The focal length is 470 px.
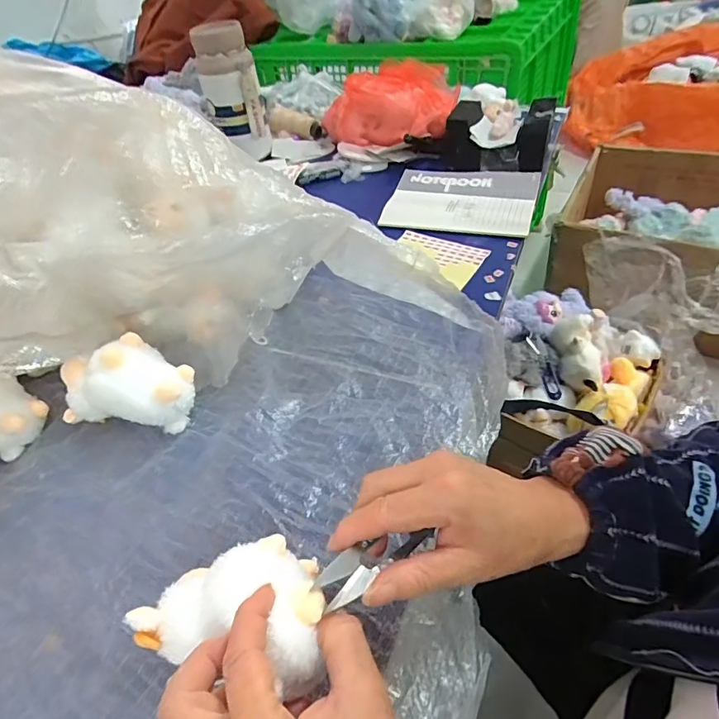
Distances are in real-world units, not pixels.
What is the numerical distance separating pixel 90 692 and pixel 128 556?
85 millimetres

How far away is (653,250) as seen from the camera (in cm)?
70.4

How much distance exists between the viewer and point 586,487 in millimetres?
272

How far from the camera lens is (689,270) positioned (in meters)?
0.871

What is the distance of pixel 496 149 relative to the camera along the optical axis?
71.3 centimetres

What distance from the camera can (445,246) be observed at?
602mm

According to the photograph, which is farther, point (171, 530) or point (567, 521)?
point (171, 530)

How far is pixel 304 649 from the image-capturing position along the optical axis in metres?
0.226

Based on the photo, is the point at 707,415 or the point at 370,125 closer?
the point at 370,125

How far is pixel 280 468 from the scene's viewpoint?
1.266 feet

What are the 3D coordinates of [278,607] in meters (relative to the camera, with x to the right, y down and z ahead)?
(-0.040, 0.123, 0.234)

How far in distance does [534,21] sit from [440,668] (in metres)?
1.240

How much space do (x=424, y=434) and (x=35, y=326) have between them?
0.320m

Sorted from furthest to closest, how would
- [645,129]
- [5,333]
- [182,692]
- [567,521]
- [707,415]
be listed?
[645,129] > [707,415] > [5,333] > [567,521] > [182,692]

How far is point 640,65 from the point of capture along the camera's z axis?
6.835 feet

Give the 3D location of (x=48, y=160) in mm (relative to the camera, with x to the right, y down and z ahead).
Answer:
(-237, -152, 359)

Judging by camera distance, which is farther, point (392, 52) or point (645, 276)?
point (392, 52)

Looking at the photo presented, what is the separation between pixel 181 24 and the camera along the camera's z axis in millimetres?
1115

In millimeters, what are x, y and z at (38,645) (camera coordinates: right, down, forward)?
(-213, 190, 312)

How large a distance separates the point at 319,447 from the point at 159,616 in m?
0.169

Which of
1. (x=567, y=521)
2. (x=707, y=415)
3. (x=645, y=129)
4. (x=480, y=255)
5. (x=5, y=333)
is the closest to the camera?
(x=567, y=521)

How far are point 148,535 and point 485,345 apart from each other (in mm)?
325

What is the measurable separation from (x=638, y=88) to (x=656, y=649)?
83.53 inches
